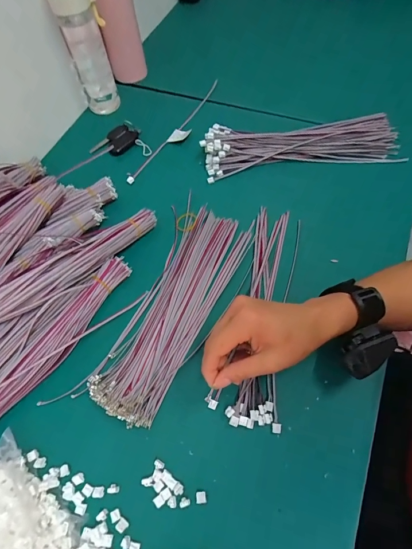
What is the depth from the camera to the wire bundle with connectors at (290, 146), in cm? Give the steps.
Opposite edges: (204, 156), (397, 134)
Actual span parallel to the image plane ≈ 31.7 cm
Apparent span = √((397 − 204)² + (156 − 134)²) = 194 px
Focal length ≈ 330 px
Distance = focal length × actual span / apparent span = 330 × 31.7 / 194 = 53.9 cm
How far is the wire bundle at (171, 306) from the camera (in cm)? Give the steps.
Opposite edges: (222, 217), (113, 417)
Actual span parallel to the image plane ≈ 28.7 cm
Apparent span = √((222 − 113)² + (417 − 217)²) = 228 px
Distance = focal length × actual span / apparent span = 330 × 28.7 / 228 = 41.5 cm
